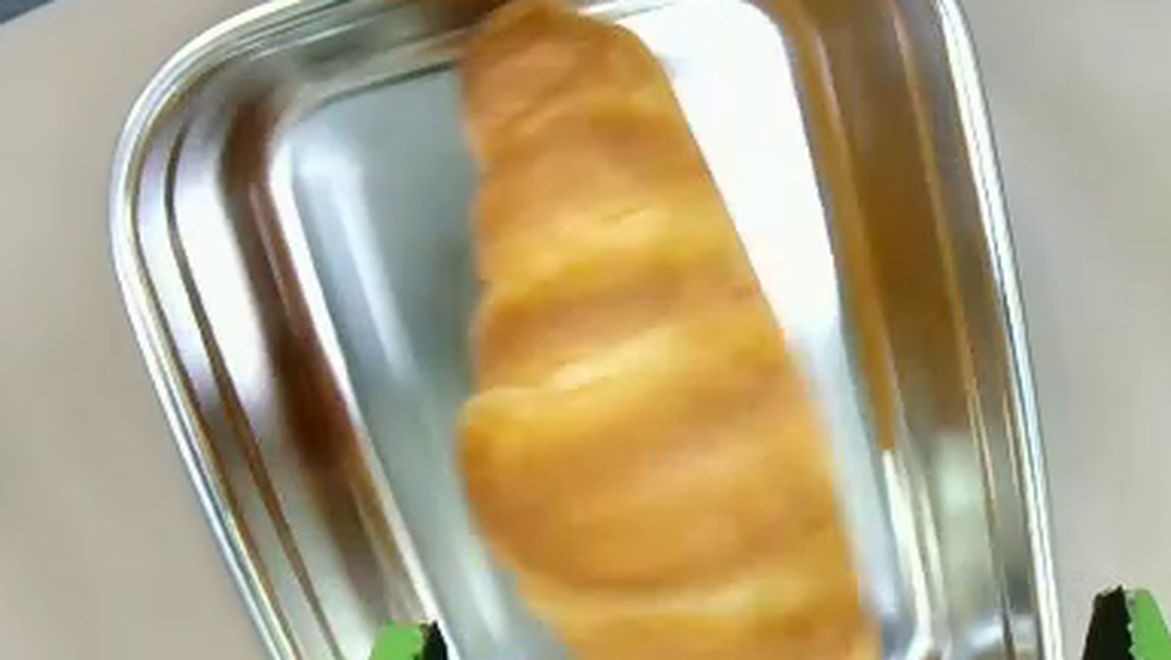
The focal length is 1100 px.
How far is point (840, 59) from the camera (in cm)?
19.4
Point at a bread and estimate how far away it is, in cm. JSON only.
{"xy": [643, 451], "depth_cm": 15.0}
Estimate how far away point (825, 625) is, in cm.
16.3
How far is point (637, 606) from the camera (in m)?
0.152
